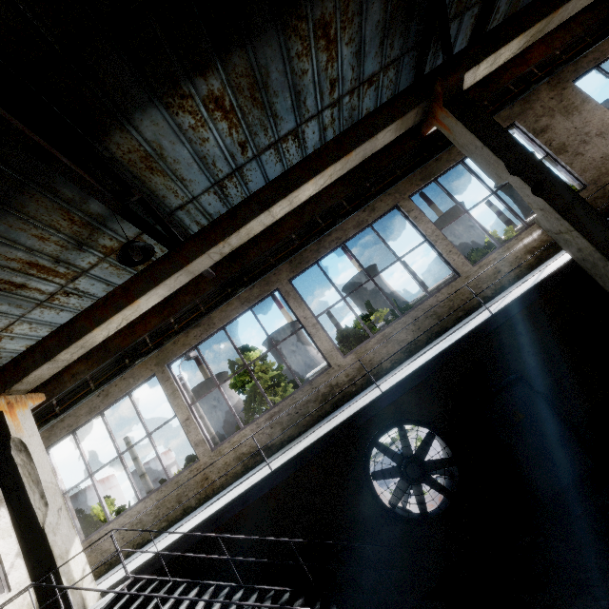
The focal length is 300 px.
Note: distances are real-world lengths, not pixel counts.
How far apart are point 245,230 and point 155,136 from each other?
2101 mm

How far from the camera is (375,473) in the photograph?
7.15 metres

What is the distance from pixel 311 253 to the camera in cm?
852

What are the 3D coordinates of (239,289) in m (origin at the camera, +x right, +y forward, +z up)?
(-1.81, 8.47, 0.41)

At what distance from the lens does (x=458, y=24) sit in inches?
276

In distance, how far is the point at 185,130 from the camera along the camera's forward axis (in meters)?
5.34

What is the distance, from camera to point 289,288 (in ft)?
27.5

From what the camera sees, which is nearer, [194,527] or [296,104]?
[194,527]

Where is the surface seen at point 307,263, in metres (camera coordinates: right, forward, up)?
(0.09, 8.48, 1.15)

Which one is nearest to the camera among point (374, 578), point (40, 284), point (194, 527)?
point (194, 527)

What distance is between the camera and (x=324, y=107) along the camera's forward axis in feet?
22.1

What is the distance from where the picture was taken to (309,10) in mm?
4910

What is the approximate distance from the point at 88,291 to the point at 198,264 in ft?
11.3

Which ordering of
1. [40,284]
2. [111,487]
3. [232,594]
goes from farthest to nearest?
[111,487] → [40,284] → [232,594]

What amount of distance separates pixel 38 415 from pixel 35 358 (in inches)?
173

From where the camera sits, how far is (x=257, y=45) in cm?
488

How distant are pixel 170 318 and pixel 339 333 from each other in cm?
1624

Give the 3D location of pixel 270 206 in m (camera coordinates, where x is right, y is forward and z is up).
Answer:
(-0.61, 5.54, 1.77)

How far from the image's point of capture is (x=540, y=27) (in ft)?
19.0

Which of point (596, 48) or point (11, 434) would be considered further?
point (596, 48)

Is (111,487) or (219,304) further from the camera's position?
(111,487)

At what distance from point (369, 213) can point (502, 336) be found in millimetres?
4622

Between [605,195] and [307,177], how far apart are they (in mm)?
8005
